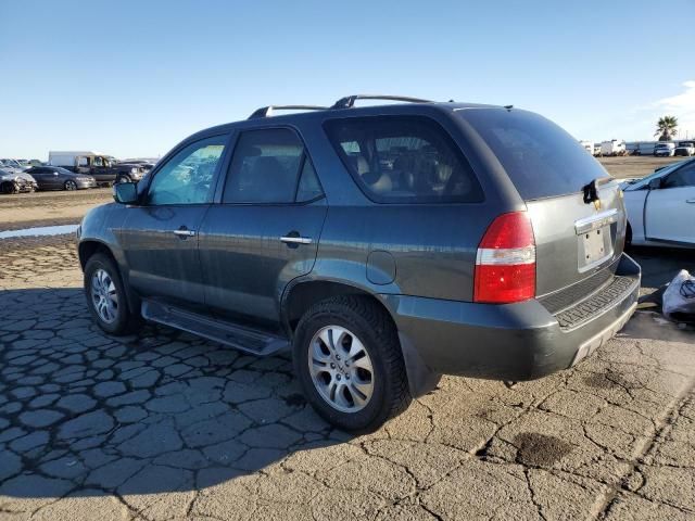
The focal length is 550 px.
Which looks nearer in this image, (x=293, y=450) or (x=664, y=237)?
(x=293, y=450)

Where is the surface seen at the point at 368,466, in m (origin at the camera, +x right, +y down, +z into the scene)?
(0.11, 1.05, 2.80)

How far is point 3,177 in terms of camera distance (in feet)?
89.2

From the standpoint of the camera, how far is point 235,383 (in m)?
3.85

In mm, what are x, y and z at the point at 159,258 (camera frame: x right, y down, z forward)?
(-1478, -13, 4301)

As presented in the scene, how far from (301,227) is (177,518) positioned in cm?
163

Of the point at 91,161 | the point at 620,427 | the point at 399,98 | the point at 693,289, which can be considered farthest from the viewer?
the point at 91,161

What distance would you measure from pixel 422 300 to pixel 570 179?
1.14 meters

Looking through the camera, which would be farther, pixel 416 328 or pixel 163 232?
pixel 163 232

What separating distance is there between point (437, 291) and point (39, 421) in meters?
2.57

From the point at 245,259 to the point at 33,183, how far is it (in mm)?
29913

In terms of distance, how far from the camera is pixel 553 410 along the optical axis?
10.9 feet

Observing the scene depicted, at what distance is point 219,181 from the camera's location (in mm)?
3881

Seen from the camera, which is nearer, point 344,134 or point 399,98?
point 344,134

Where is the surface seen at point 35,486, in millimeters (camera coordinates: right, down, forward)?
(-1539, 1116, 2701)

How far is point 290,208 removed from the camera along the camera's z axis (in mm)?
3354

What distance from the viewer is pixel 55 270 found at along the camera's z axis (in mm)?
8023

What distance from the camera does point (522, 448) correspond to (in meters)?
2.90

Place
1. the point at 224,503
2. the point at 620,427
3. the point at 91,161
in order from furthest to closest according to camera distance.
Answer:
1. the point at 91,161
2. the point at 620,427
3. the point at 224,503

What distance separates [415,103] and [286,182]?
96cm

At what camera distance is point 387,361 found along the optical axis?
2861 millimetres

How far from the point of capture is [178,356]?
440 centimetres

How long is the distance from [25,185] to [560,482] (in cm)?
3132
